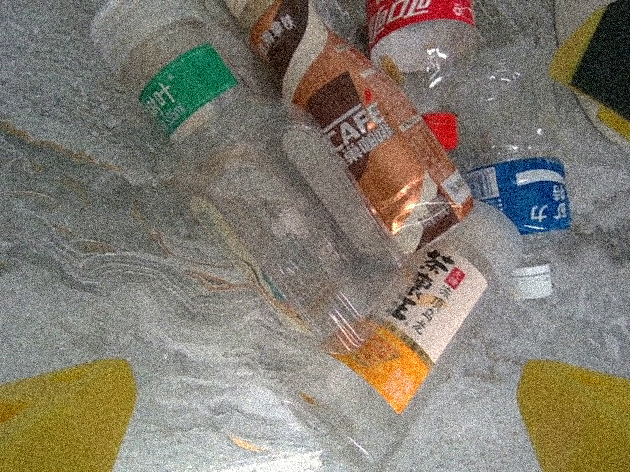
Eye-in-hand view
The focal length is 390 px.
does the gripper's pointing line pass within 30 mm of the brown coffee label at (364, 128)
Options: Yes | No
No
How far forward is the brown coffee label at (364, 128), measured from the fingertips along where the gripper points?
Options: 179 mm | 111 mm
111 mm
